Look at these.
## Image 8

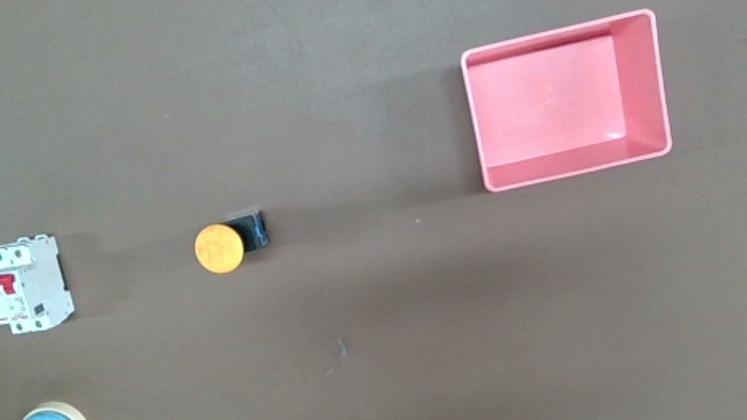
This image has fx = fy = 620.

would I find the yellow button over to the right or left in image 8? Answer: left
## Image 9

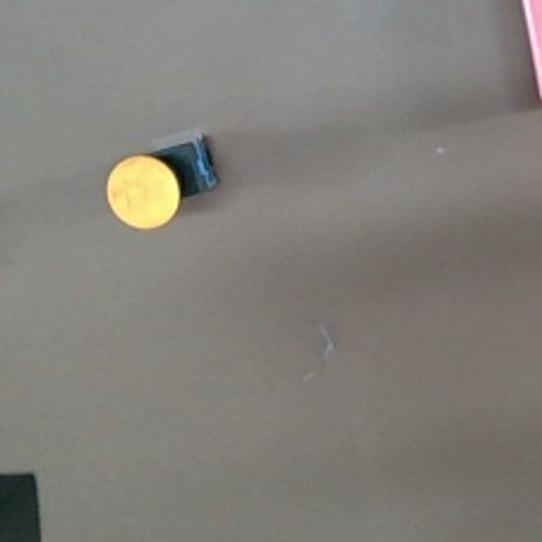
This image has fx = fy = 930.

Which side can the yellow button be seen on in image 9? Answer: left
